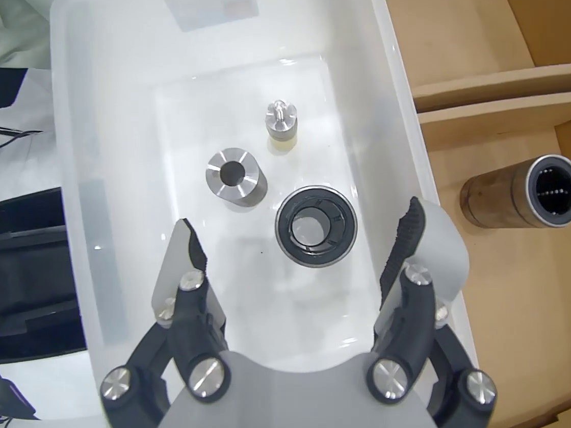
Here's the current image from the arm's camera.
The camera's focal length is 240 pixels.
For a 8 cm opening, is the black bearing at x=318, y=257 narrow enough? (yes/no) yes
